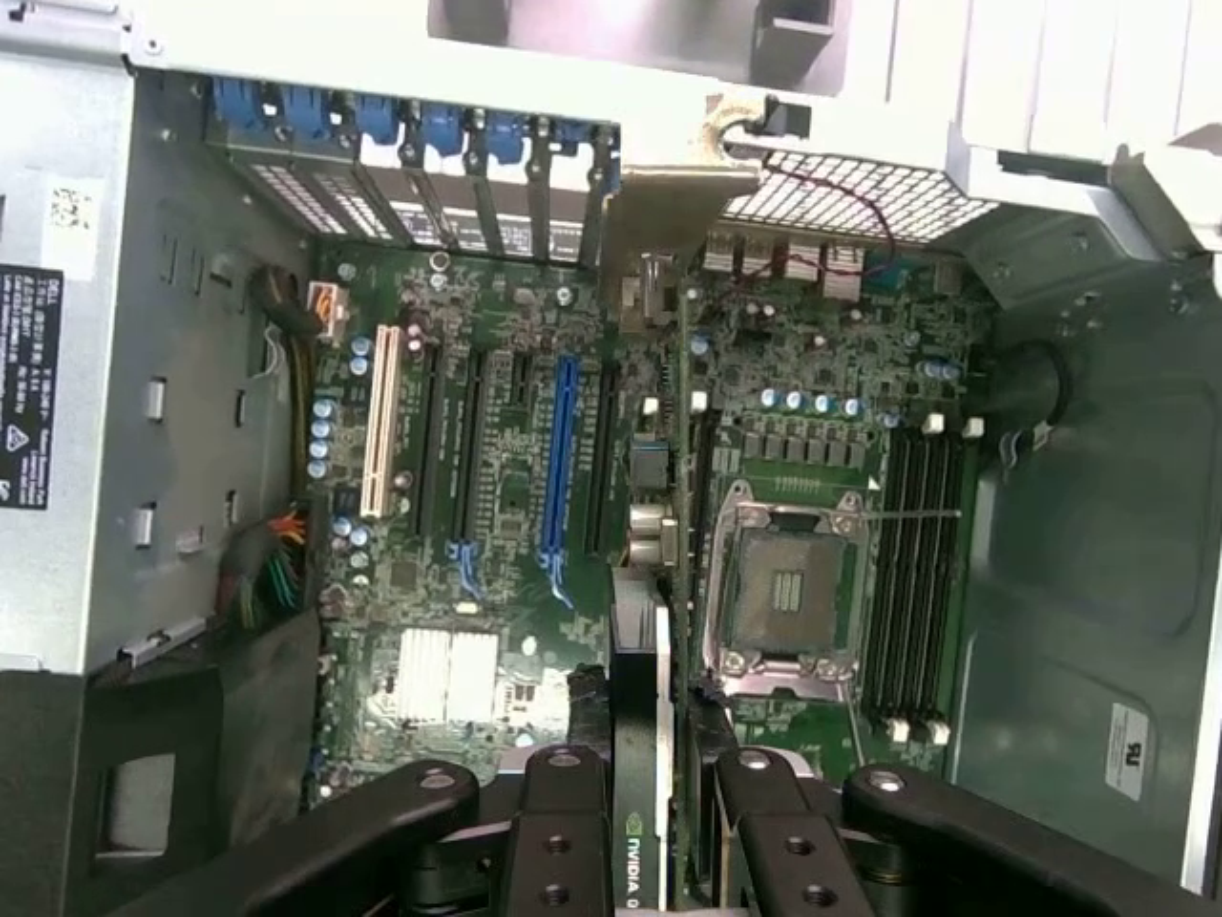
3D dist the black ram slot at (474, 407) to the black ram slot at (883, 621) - 8.8 inches
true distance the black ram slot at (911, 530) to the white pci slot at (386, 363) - 10.3 inches
